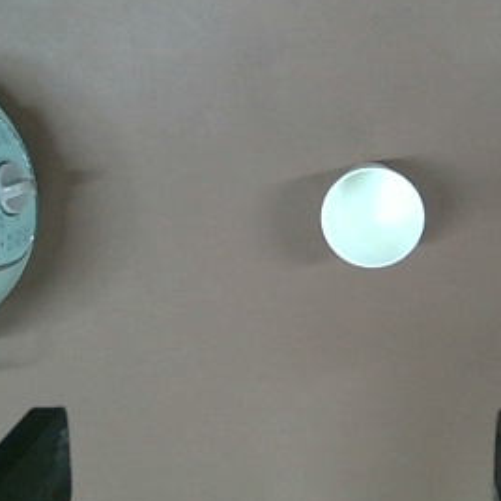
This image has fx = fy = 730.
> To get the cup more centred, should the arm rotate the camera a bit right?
yes
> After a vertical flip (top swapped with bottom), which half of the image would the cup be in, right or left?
right
